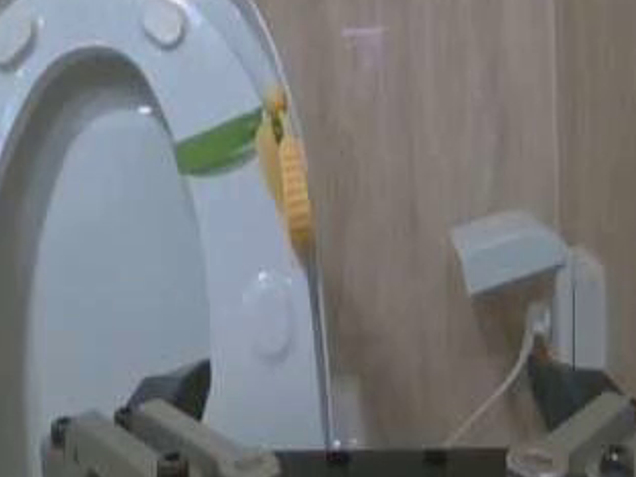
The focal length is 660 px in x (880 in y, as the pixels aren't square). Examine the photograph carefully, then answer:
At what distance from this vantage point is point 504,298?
85.4cm

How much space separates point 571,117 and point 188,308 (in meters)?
0.480

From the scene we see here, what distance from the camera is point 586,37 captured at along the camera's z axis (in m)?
0.710

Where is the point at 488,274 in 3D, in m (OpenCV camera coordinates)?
(0.186, 0.028, 0.714)

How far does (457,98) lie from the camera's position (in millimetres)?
829

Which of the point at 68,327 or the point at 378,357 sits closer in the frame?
the point at 68,327

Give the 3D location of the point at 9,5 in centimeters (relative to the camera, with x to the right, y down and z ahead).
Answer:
(-27.3, -15.6, 58.9)

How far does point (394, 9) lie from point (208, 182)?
388mm

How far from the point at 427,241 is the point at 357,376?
160mm

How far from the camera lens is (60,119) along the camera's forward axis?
1.915 ft

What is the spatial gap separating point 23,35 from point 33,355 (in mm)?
207

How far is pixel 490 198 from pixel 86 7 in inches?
20.17

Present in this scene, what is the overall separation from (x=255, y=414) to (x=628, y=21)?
17.14 inches

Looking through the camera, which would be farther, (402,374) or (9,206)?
(402,374)

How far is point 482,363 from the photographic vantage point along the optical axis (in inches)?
33.92

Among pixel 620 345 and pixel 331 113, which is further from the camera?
pixel 331 113

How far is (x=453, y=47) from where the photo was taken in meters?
0.822

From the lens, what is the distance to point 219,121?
0.531 meters

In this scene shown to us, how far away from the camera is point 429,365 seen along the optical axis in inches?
34.17

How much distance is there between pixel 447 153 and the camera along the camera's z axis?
83.7cm

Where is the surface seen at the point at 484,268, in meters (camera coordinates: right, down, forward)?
(0.182, 0.023, 0.714)
